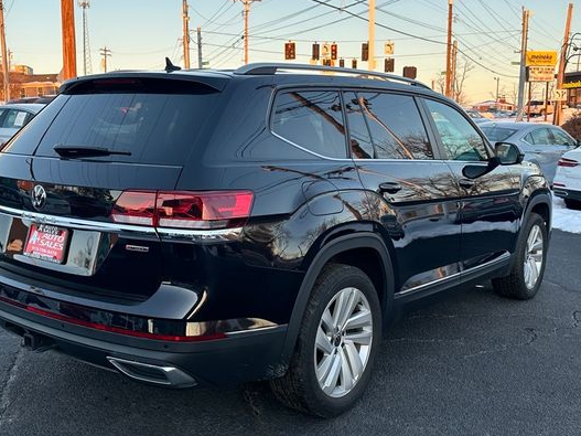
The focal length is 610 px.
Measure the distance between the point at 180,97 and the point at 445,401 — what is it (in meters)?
2.25

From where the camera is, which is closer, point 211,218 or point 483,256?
point 211,218

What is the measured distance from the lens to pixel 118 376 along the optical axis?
3701 millimetres

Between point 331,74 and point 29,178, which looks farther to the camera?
point 331,74

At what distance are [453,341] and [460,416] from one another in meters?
1.17

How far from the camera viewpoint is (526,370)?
3.98 metres

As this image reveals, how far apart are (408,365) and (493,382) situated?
0.53 m

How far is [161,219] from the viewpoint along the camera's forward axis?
99.5 inches

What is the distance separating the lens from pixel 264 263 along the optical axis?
2.68 metres

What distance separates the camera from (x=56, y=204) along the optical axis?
2792 mm

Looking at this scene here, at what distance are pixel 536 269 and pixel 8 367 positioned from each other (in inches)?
175

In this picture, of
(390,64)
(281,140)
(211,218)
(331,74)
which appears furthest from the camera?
(390,64)

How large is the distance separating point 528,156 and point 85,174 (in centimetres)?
1094

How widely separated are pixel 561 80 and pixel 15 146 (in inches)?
1865

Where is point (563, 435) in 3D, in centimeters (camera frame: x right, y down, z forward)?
(140, 111, 317)

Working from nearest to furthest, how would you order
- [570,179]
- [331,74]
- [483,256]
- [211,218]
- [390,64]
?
[211,218] < [331,74] < [483,256] < [570,179] < [390,64]

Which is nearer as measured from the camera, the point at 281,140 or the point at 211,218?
the point at 211,218

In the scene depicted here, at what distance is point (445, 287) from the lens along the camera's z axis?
4.16 metres

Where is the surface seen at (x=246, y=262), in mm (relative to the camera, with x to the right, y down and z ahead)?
(-191, 191, 2618)

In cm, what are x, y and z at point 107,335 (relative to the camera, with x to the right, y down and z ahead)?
(-79, 51, 261)

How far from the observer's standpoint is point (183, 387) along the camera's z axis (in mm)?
2620

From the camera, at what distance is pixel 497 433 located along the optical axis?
317 cm

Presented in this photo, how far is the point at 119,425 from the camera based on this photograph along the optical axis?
3138mm
